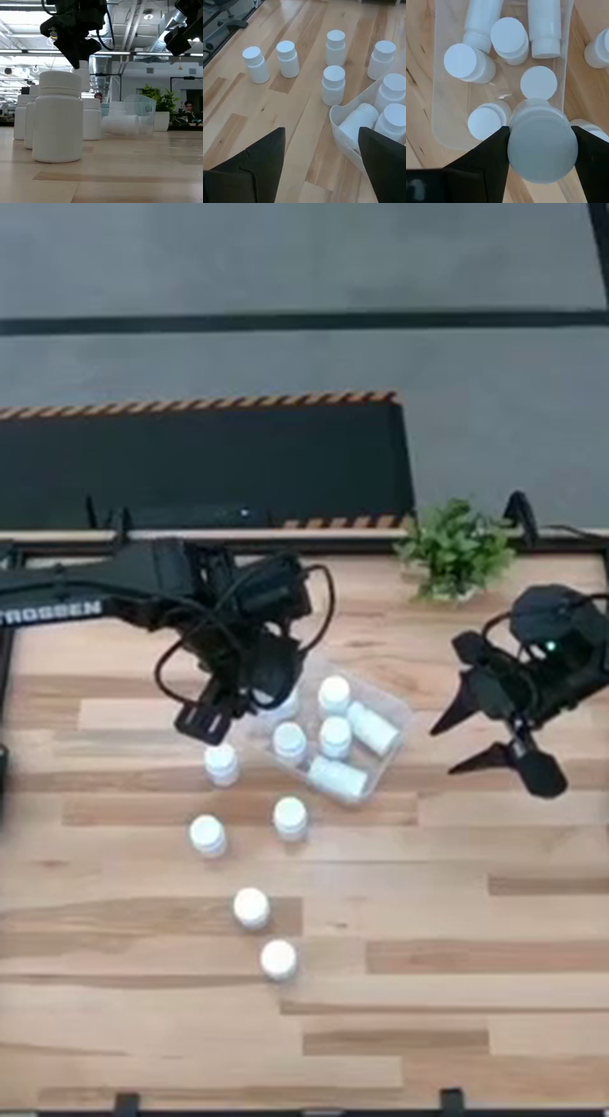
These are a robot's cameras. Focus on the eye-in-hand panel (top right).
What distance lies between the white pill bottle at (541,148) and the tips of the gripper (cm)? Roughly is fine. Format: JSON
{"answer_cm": 2}
